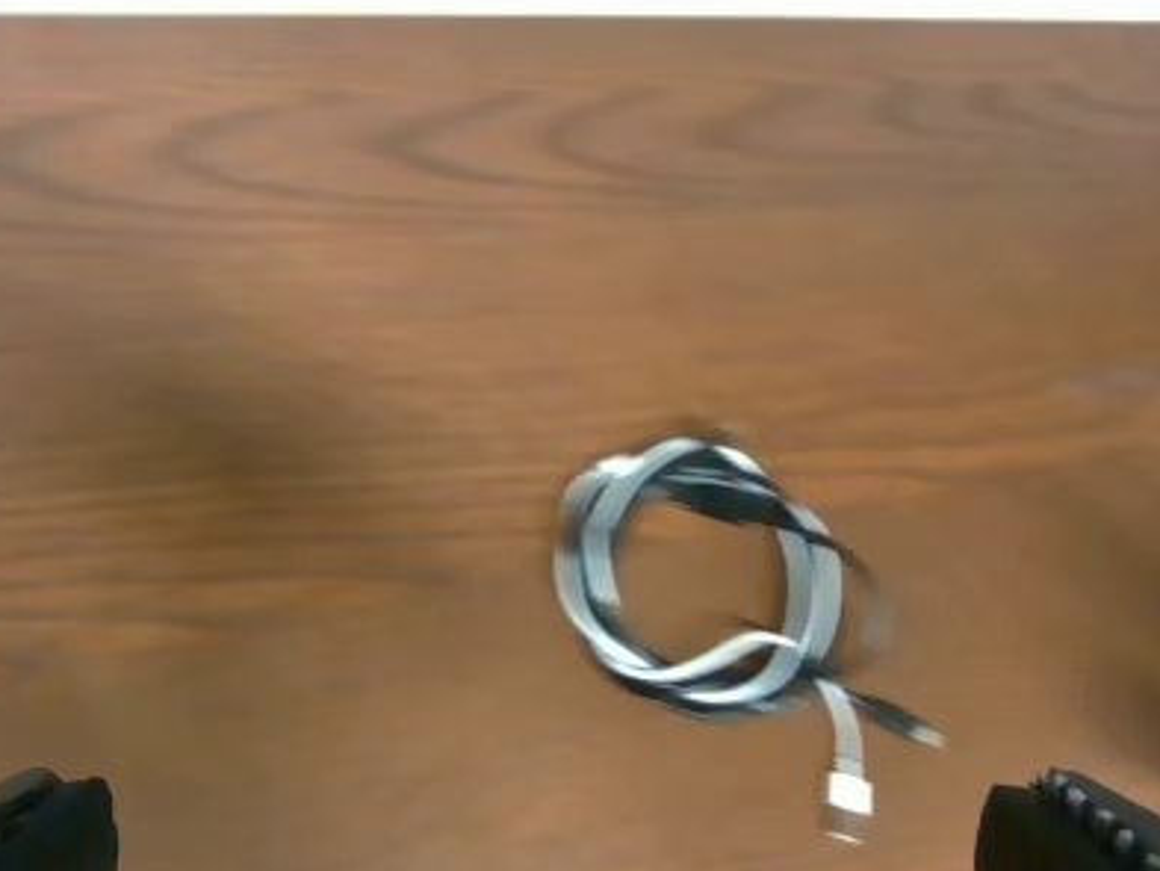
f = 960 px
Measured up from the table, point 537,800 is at 0.0 cm.
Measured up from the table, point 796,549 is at 1.8 cm.
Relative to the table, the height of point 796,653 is 1.8 cm.
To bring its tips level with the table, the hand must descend 29.5 cm.
